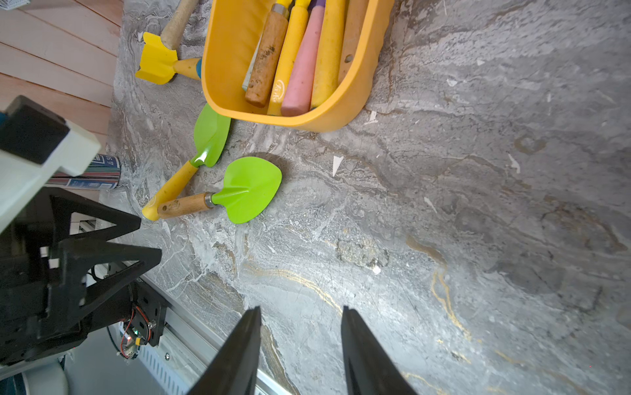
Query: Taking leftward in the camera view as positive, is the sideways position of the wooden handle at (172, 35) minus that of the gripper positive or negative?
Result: positive
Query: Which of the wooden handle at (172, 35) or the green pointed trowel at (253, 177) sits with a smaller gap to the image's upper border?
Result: the wooden handle
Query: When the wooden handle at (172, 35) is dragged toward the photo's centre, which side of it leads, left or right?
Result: right
